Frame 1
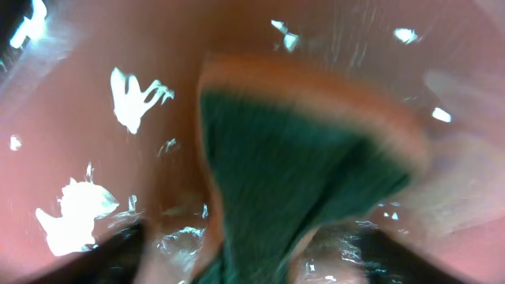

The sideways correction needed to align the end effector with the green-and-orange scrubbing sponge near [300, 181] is 1.5 cm to the right.
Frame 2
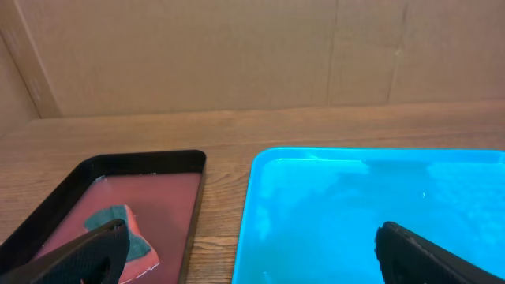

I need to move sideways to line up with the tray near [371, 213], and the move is 14.4 cm to the right.
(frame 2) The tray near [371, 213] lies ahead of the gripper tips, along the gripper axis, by 17.3 cm.
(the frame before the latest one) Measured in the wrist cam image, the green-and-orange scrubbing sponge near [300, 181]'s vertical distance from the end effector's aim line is 2.7 cm up.
